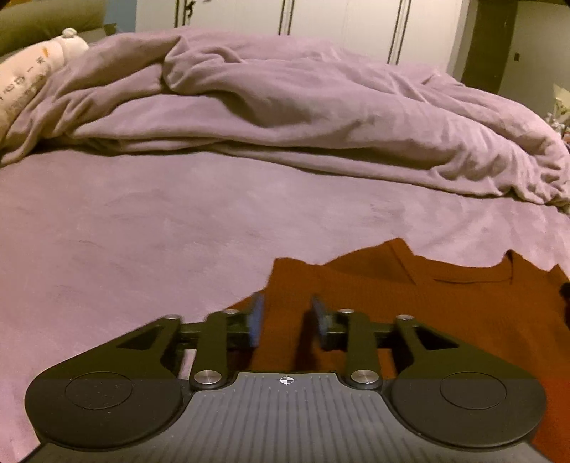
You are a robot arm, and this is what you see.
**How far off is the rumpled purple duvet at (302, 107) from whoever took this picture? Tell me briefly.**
Around 34.3 cm.

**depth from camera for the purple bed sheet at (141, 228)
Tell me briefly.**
Looks like 23.7 cm.

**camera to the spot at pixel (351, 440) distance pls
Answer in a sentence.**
I'd say 4.1 cm.

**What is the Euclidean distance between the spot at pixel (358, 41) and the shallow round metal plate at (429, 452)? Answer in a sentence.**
I don't see a shallow round metal plate.

